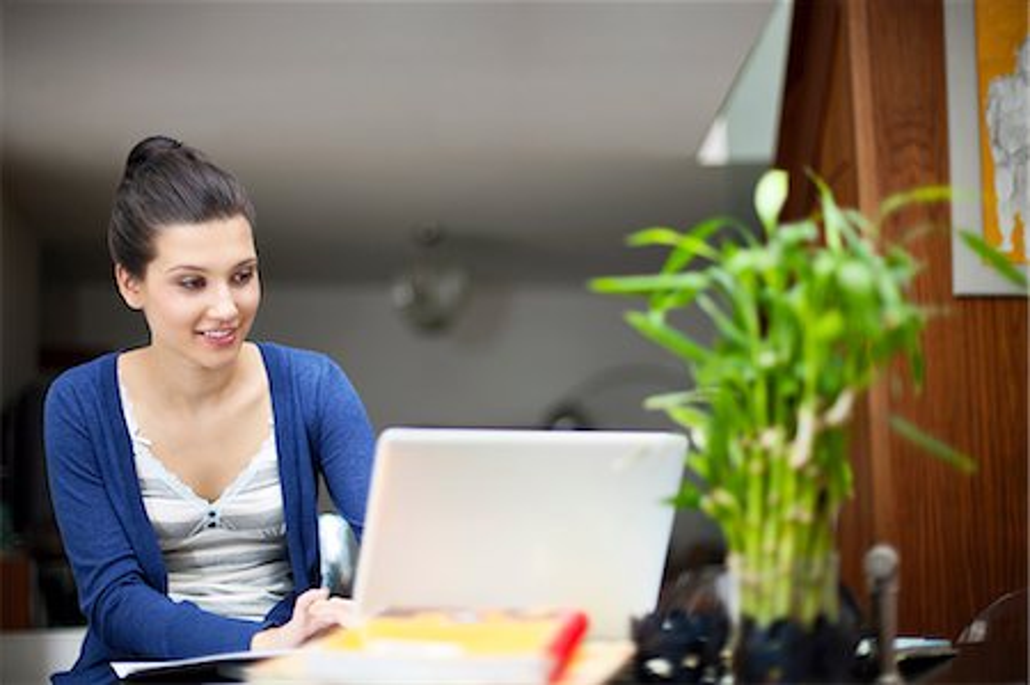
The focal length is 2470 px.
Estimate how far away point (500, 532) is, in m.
2.419
